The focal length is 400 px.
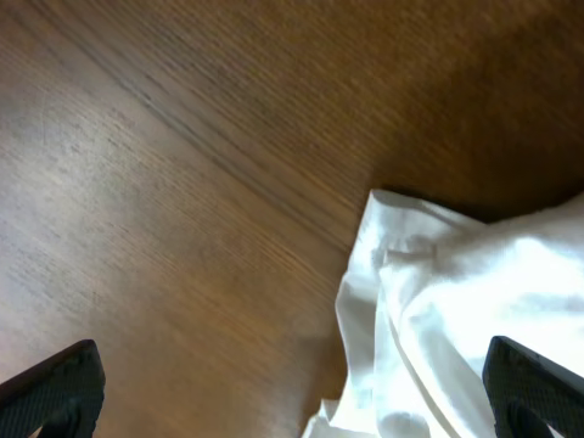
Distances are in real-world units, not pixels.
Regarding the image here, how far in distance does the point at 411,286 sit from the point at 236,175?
0.083 m

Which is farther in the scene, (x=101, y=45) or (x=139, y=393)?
(x=139, y=393)

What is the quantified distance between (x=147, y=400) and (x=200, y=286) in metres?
0.109

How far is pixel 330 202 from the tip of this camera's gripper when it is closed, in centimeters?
7.8

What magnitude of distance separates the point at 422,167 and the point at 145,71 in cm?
11.5

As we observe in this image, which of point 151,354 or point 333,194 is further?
point 151,354

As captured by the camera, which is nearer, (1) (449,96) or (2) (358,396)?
(1) (449,96)

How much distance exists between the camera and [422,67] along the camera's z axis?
13.1 centimetres

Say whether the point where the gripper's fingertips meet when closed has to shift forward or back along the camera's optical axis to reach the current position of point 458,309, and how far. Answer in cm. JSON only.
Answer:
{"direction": "forward", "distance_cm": 5.1}

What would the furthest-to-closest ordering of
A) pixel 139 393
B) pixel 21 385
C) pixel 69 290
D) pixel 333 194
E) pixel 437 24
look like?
pixel 139 393 → pixel 69 290 → pixel 333 194 → pixel 437 24 → pixel 21 385

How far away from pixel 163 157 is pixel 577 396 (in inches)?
6.32

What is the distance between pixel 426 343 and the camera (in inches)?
5.98

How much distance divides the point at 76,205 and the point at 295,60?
5.26 inches

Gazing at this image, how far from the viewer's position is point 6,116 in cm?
18.8

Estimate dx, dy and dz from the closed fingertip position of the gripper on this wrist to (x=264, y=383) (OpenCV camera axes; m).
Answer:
(-0.015, 0.056, 0.121)

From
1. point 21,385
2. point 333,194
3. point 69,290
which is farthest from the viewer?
point 69,290

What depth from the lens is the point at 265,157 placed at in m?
0.160

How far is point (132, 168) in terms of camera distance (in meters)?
0.180

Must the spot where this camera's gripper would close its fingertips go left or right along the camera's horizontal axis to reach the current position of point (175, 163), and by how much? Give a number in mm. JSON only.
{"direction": "left", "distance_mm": 51}

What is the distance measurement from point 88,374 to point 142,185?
0.354ft

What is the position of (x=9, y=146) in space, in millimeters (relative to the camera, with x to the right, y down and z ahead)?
(-140, -36, 195)

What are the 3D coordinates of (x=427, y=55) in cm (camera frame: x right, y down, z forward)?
(4.5, -5.4, 12.9)

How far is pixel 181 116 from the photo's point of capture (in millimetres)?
163

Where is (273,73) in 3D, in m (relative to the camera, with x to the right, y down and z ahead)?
(-0.007, -0.053, 0.145)

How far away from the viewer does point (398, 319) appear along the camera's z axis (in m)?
0.155

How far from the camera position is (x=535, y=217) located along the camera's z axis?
0.444 feet

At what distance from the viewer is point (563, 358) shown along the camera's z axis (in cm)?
14.8
